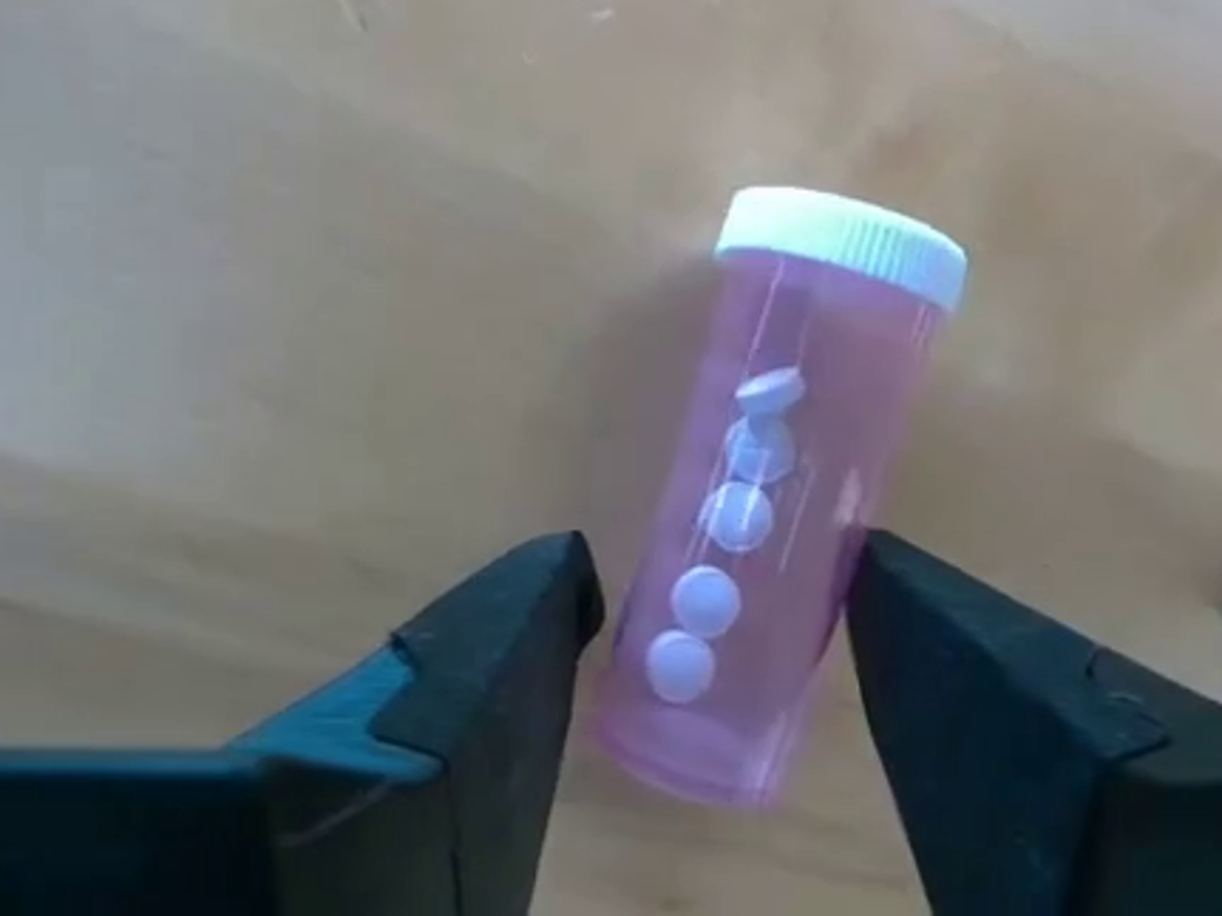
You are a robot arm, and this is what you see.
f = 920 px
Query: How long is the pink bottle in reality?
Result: 6.0 cm
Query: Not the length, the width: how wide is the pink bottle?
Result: 2.0 cm
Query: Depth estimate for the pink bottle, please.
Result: 9.0 cm
